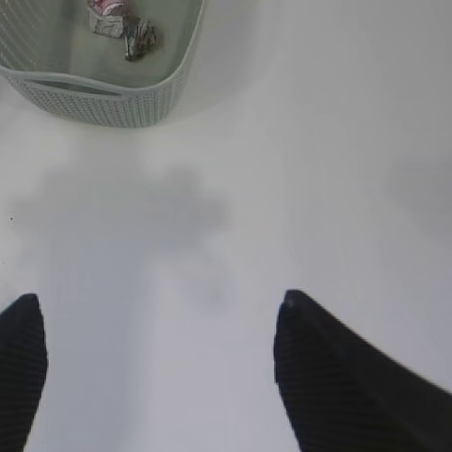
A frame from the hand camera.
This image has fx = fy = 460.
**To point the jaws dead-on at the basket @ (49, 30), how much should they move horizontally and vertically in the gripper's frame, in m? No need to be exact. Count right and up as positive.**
[-0.09, 0.05]

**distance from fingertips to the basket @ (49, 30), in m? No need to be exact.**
0.36

